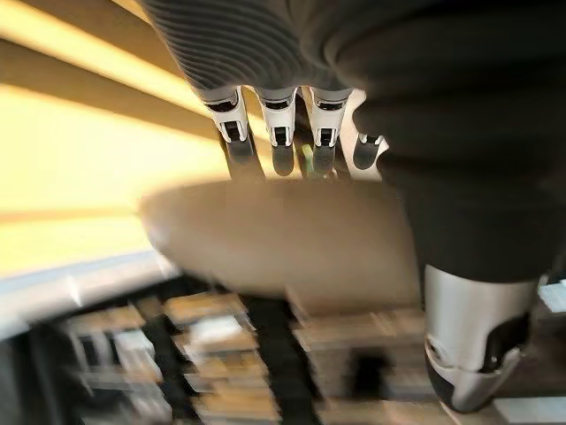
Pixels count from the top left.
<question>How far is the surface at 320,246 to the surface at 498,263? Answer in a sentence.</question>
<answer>The distance of the surface at 320,246 from the surface at 498,263 is about 55 mm.</answer>
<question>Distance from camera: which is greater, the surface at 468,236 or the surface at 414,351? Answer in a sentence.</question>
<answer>In this photo, of the surface at 468,236 and the surface at 414,351, the more distant one is the surface at 414,351.</answer>
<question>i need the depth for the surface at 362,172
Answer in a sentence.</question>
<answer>Measured from the camera, the surface at 362,172 is 205 mm away.</answer>
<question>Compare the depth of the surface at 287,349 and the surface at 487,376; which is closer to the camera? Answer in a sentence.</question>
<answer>In the depth comparison of the surface at 287,349 and the surface at 487,376, the closer one is the surface at 487,376.</answer>
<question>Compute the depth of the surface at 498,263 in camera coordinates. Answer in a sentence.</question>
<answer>In camera coordinates, the surface at 498,263 has a depth of 68 mm.</answer>
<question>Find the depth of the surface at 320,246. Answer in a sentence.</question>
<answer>The distance from the camera to the surface at 320,246 is 107 mm.</answer>
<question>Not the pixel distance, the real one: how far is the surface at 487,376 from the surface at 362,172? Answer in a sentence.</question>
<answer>The distance from the surface at 487,376 to the surface at 362,172 is 150 mm.</answer>
